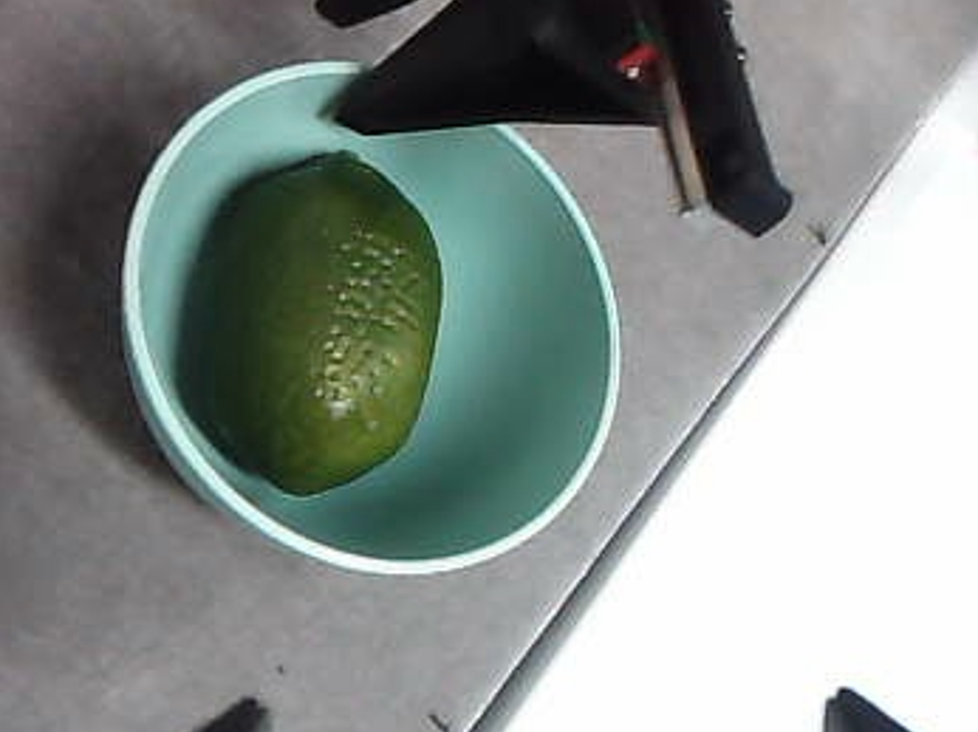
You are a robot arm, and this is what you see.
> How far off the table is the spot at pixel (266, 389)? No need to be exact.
Approx. 4 centimetres
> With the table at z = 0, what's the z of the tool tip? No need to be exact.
Approx. 20 centimetres
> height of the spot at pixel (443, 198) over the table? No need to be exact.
Approx. 3 centimetres
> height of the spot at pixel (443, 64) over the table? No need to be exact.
Approx. 7 centimetres
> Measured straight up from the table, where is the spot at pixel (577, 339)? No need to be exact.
Approx. 4 centimetres
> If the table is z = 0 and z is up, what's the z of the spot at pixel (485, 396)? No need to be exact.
Approx. 2 centimetres
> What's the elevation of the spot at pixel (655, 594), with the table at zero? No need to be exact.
Approx. 0 centimetres
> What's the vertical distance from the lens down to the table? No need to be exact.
Approx. 31 centimetres
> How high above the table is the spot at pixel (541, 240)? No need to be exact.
Approx. 4 centimetres
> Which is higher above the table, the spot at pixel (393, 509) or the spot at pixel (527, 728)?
The spot at pixel (393, 509)
